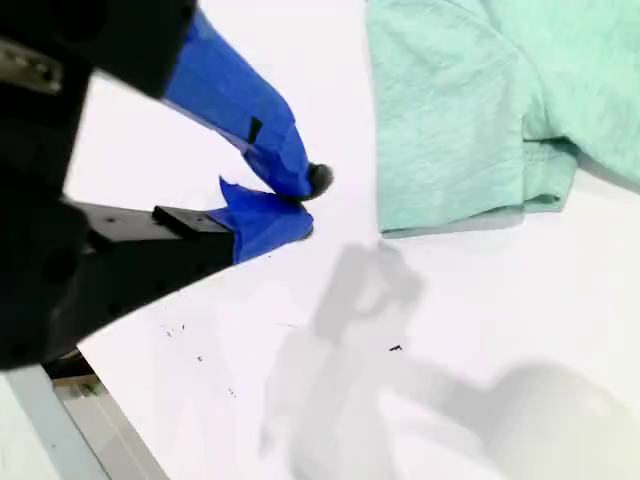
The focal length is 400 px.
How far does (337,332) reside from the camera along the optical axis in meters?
0.163

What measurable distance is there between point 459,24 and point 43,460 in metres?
0.393

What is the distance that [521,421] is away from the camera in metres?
0.130

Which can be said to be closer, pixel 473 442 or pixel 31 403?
pixel 473 442

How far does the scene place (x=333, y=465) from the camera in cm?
16.3

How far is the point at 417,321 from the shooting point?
0.146m

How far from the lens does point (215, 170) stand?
19.2cm

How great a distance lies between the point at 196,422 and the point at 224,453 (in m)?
0.023

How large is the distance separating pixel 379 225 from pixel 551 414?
8.5cm

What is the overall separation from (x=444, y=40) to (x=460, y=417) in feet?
0.430

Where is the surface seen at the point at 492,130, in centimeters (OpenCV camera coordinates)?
(5.6, -3.8, 12.9)

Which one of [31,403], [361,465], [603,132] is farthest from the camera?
[31,403]

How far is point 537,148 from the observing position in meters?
0.123

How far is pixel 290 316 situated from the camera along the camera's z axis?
17.4 cm

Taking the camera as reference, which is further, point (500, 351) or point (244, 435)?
point (244, 435)

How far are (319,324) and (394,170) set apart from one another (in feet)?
0.231

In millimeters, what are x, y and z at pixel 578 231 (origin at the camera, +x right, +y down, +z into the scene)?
(79, -4, 121)

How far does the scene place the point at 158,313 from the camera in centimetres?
21.9

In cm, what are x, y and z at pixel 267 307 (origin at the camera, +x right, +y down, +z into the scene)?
(-2.5, 2.8, 18.0)

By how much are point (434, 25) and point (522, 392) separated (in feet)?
0.418

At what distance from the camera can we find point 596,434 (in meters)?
0.121

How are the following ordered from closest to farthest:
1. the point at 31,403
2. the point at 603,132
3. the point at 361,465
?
the point at 603,132, the point at 361,465, the point at 31,403

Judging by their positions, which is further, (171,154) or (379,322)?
(171,154)
